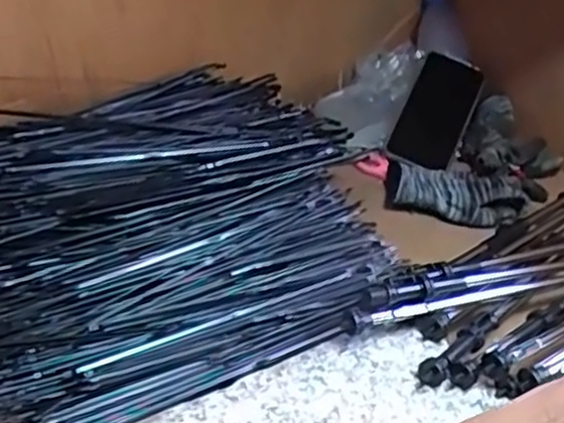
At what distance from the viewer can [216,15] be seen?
2.609ft

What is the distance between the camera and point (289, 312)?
0.53 metres

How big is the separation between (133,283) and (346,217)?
7.42 inches

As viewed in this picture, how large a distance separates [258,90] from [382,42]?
268mm

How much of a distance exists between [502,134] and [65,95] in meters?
0.47

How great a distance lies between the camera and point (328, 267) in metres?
0.57

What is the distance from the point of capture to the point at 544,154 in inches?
30.64

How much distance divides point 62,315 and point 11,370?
53 mm

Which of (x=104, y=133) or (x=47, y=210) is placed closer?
(x=47, y=210)

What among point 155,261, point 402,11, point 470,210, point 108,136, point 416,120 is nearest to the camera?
point 155,261

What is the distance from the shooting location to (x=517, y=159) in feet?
2.50

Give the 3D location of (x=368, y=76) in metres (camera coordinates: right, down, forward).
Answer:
(0.107, -0.168, 0.881)

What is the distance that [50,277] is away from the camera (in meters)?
0.53

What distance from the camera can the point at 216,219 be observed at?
58.1 centimetres

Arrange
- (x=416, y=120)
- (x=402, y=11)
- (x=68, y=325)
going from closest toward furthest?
1. (x=68, y=325)
2. (x=416, y=120)
3. (x=402, y=11)

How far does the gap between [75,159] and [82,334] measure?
168 millimetres

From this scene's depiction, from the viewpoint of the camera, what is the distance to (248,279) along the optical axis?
54.8cm

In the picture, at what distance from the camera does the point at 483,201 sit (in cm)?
69.8

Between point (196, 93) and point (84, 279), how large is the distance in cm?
25.2

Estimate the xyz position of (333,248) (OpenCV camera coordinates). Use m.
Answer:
(0.042, 0.030, 0.580)

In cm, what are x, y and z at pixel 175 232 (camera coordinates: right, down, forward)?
(-8.5, 1.7, 57.0)

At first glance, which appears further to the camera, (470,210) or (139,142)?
(470,210)

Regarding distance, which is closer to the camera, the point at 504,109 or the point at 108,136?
the point at 108,136
